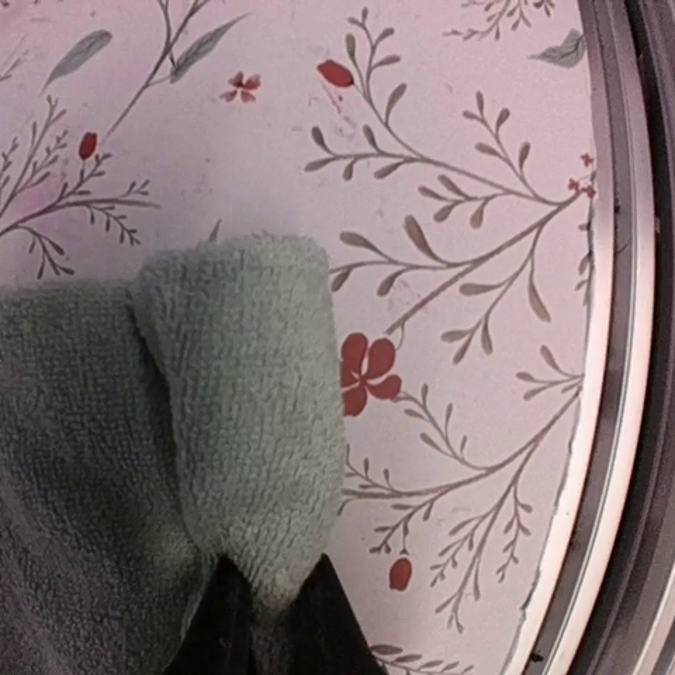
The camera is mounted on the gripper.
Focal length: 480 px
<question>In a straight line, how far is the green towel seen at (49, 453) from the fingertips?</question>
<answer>6 centimetres</answer>
